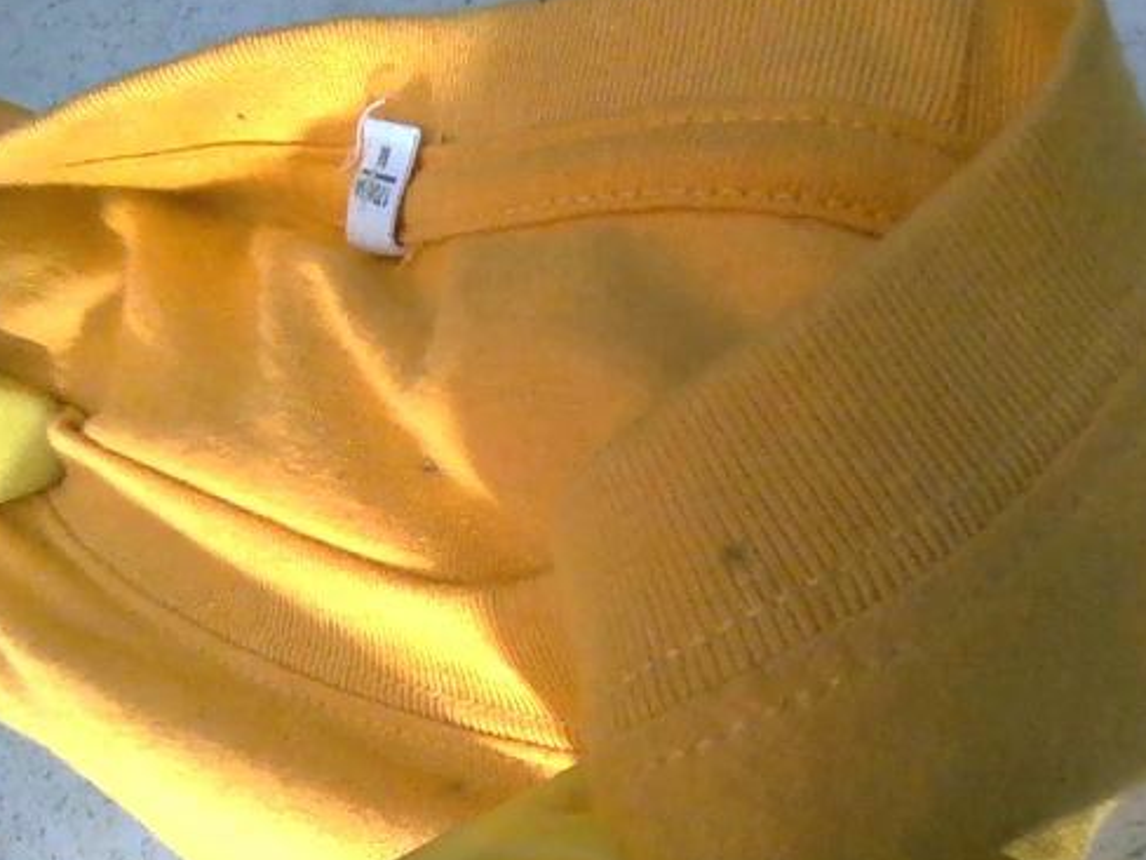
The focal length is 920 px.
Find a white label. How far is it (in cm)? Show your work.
Location: (391, 142)
Opposite edges: (372, 250), (391, 122)
Span in pixels = sqrt((391 - 372)^2 + (250 - 122)^2) = 129 px
True span ≈ 1.9 cm
Distance from the camera = focal length * true span / span in pixels = 920 * 1.9 / 129 = 13.6 cm
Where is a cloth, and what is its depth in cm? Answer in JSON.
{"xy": [823, 440], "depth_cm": 7.3}
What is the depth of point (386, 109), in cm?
13.9
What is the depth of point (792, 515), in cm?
7.1
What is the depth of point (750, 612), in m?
0.068
